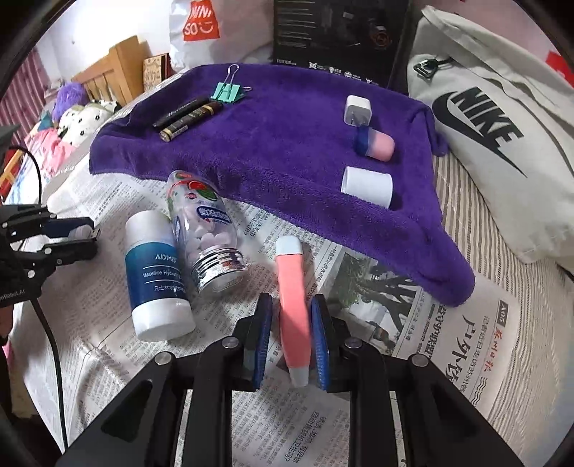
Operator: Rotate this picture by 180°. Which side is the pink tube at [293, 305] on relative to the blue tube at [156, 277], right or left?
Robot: left
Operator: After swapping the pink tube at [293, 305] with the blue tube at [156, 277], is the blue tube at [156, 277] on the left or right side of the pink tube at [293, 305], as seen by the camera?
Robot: right
